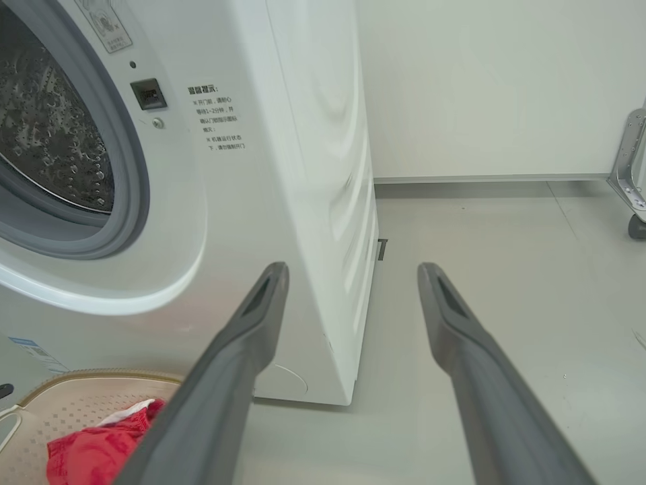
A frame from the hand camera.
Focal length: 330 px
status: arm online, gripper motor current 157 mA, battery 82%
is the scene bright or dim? bright, evenly lit
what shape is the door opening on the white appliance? The door opening is round.
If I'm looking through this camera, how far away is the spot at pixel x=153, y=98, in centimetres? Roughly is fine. about 26cm
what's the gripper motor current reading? The gripper motor current is 157 mA.
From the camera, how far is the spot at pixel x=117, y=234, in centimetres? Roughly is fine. about 35cm
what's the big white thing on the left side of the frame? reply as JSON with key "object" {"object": "washing machine"}
